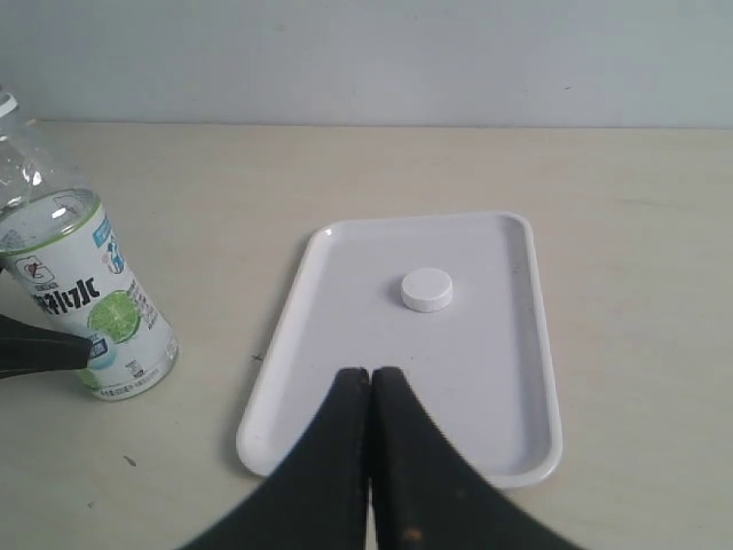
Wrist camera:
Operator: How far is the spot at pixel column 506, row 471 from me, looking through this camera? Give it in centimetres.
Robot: 32.2 centimetres.
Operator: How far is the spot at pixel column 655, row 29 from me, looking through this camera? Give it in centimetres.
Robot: 53.7 centimetres.
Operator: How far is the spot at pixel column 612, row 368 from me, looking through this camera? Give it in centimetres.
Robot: 37.0 centimetres.
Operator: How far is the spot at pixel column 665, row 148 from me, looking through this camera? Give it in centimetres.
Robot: 56.7 centimetres.
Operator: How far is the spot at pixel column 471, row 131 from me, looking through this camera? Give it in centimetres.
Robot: 66.4 centimetres.
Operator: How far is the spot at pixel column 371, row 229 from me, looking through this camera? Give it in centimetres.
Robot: 52.8 centimetres.
